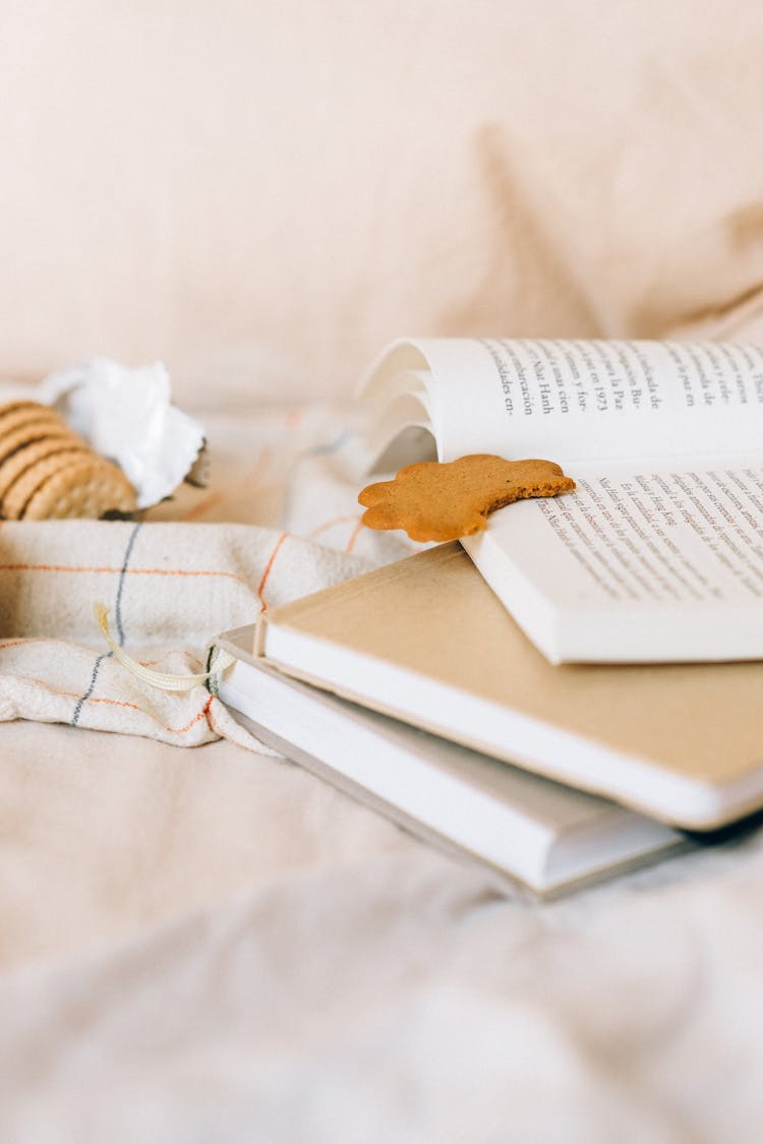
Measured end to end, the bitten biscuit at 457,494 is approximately 69 millimetres.
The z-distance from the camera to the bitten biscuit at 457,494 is 563 millimetres.
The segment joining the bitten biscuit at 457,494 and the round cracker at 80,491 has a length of 173 millimetres.
